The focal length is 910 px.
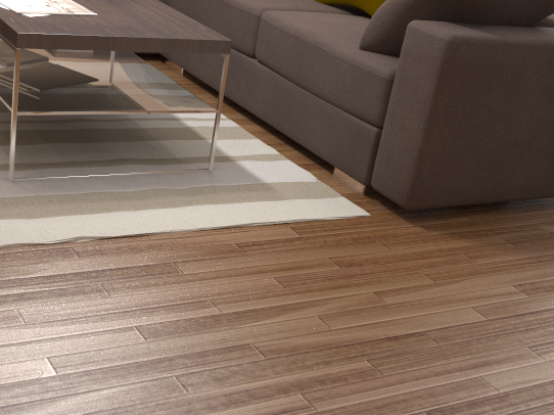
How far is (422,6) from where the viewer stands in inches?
143

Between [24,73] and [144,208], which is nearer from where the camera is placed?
[144,208]

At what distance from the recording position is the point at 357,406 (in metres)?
2.36

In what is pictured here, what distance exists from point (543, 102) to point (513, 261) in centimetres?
72

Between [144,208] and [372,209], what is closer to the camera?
[144,208]

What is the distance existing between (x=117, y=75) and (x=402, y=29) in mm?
1221

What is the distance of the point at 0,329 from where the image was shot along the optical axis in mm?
2399

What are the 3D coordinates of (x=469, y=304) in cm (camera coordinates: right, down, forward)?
(65, 32, 305)

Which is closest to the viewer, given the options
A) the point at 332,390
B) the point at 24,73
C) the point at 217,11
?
the point at 332,390

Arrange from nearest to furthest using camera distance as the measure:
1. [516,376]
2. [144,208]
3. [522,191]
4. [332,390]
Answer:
[332,390], [516,376], [144,208], [522,191]

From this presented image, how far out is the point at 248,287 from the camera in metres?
2.88

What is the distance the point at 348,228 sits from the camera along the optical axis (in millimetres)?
3483

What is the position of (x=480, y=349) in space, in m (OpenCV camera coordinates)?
(0.62, 0.43, 2.77)

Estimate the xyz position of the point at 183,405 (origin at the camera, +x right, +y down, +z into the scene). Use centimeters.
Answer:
(-23, 49, 223)

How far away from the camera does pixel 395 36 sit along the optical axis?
3766 mm

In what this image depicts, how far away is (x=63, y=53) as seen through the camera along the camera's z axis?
4.10 metres

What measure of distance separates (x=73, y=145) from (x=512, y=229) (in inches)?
73.2

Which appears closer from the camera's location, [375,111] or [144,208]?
[144,208]

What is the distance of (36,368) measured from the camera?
226 centimetres

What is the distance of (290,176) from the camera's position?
3.91 metres

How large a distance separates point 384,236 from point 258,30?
146 cm

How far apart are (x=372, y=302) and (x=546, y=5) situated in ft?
5.29

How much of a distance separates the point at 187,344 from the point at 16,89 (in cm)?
125
